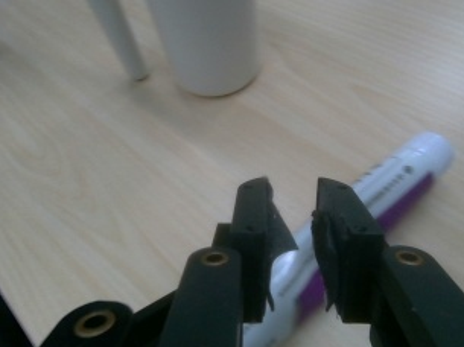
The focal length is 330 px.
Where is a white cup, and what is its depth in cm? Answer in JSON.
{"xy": [206, 28], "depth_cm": 19.9}
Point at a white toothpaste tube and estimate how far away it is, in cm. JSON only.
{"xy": [399, 180], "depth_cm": 17.0}
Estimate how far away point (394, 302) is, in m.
0.063
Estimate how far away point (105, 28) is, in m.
0.227
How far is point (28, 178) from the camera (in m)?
0.226
